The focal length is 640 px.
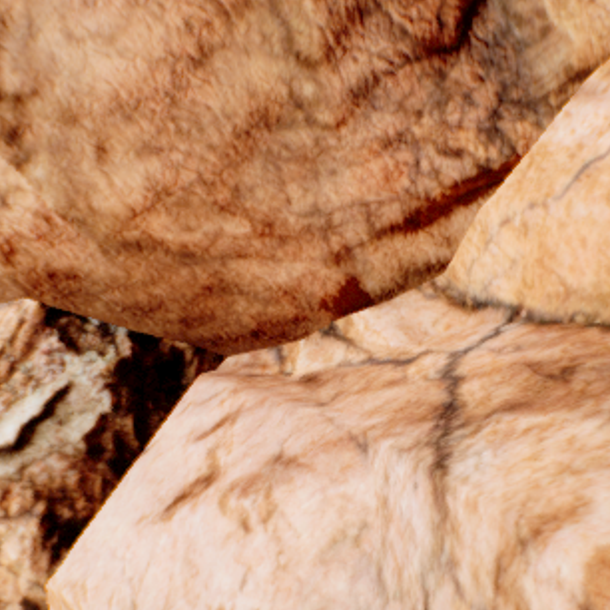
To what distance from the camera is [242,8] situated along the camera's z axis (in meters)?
5.84

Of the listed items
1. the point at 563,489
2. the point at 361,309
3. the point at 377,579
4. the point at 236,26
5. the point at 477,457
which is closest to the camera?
the point at 563,489

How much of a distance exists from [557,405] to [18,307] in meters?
5.87

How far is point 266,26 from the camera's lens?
19.4ft

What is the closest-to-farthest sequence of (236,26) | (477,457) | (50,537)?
(477,457), (236,26), (50,537)

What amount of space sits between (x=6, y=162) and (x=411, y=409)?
173 inches

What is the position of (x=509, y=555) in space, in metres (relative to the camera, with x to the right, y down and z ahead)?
(1.01, 1.24, 2.94)

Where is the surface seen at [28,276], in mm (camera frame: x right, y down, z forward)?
(-2923, -238, 7222)

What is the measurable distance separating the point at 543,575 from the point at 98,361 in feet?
19.2

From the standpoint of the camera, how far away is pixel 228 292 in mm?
7363

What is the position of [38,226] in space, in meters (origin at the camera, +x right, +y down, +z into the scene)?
(-2.60, -0.71, 6.75)

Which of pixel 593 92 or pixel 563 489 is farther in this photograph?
pixel 593 92

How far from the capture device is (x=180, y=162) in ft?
20.9

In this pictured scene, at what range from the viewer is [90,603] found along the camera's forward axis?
578cm

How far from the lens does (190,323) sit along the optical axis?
7742 millimetres

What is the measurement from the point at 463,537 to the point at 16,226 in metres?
5.44

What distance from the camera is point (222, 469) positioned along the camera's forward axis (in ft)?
20.0

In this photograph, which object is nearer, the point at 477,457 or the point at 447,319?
the point at 477,457

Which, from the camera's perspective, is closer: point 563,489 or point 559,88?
point 563,489

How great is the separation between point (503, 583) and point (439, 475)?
3.31 ft

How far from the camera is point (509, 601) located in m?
2.81

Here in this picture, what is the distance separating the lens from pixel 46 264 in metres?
7.11

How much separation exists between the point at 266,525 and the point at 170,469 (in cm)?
179
